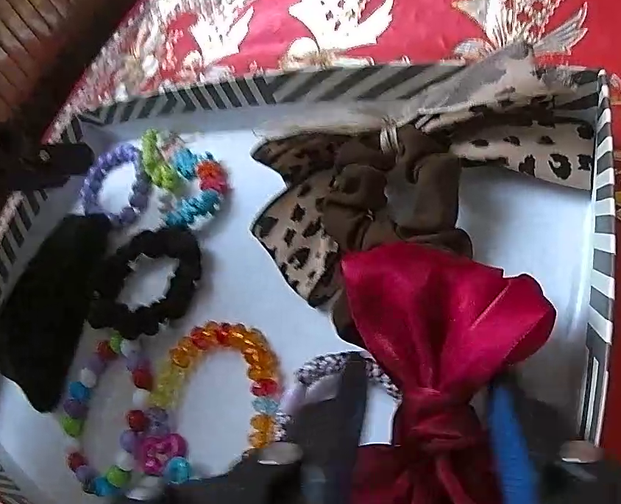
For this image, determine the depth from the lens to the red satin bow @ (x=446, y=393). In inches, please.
4.1 inches

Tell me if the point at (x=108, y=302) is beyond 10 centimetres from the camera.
yes

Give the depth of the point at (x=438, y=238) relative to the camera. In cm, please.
13.8 centimetres

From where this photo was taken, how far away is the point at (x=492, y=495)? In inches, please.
3.6 inches

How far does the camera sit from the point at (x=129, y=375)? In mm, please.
193 millimetres

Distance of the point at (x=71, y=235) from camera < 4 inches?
no

